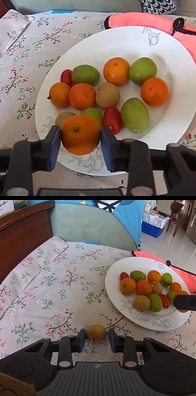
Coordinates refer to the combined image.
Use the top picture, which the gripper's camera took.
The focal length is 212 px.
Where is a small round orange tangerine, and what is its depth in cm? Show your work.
Location: (80, 136)
Edges: (80, 114), (80, 155)
Size in pixels = 155 - 114 = 41 px
Actual size ≈ 2.7 cm
Depth = focal length * actual size / size in pixels = 212 * 2.7 / 41 = 14.0 cm
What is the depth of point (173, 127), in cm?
18.9
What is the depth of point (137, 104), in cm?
20.5
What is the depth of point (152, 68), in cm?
22.6
